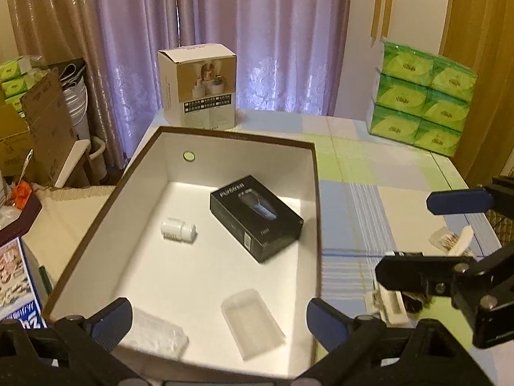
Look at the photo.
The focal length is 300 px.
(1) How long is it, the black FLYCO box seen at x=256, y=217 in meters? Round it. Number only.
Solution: 0.12
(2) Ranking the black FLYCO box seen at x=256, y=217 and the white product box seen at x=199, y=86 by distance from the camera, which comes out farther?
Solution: white product box
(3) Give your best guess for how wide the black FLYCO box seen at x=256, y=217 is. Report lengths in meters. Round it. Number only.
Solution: 0.08
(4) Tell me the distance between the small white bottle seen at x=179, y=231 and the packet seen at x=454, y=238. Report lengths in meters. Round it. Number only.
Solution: 0.45
